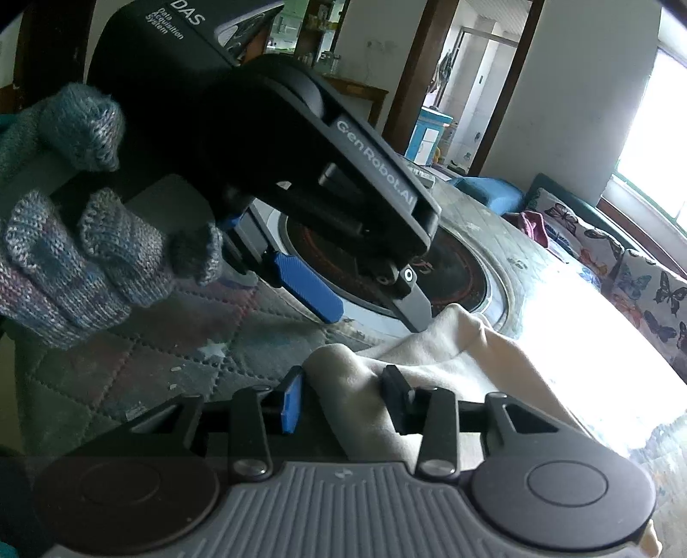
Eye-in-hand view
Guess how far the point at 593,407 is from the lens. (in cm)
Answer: 22 cm
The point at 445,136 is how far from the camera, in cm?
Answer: 351 cm
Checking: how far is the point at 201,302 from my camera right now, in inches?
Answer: 8 in
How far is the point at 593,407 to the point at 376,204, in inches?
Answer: 11 in
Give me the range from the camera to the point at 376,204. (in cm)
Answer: 10 cm
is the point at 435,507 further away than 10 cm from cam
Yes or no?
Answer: no
